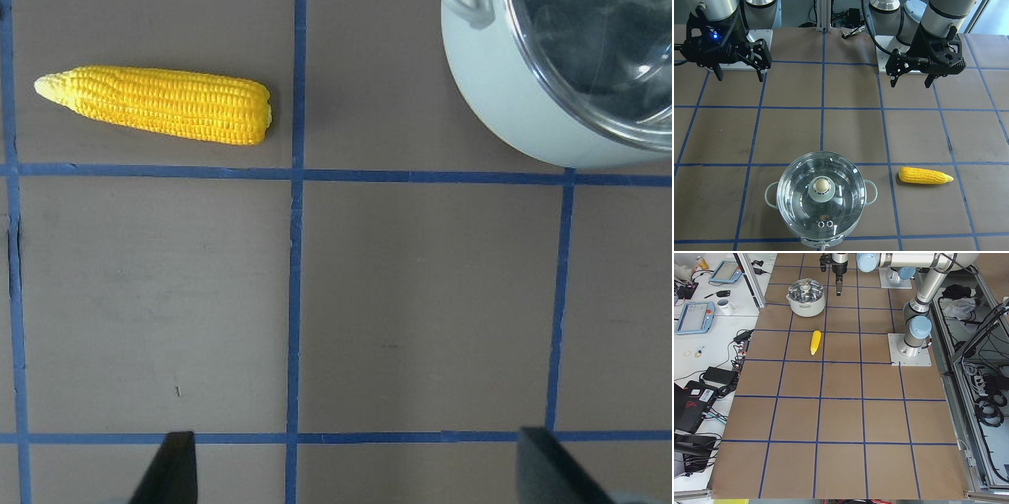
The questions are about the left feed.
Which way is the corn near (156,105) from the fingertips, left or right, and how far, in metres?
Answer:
left by 0.129 m
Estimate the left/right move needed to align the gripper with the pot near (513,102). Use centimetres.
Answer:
right by 12.7 cm
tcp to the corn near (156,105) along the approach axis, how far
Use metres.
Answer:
0.253 m
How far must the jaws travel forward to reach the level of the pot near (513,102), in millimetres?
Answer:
216 mm
